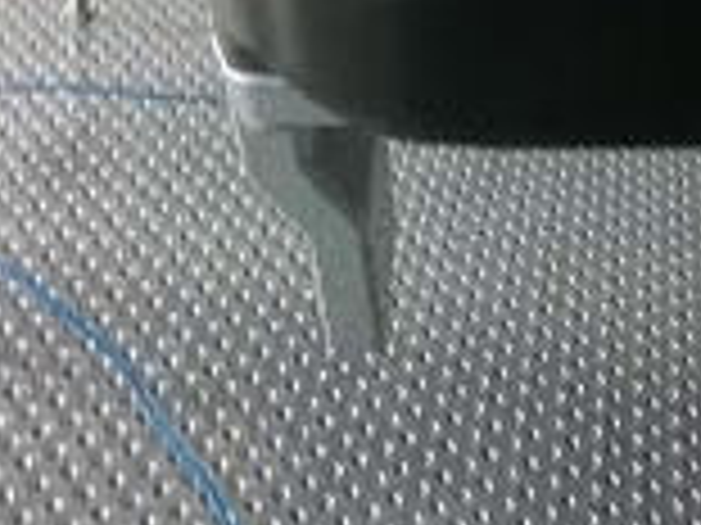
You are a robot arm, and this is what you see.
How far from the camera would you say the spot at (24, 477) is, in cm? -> Somewhere near 61.4 cm.
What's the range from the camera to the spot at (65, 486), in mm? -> Roughly 613 mm.
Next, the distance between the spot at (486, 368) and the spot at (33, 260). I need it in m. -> ~0.238 m
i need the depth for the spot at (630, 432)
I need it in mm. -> Somewhere near 677 mm.
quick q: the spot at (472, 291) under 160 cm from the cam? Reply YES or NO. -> YES.
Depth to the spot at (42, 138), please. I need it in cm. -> The camera is 81.9 cm from the spot at (42, 138).
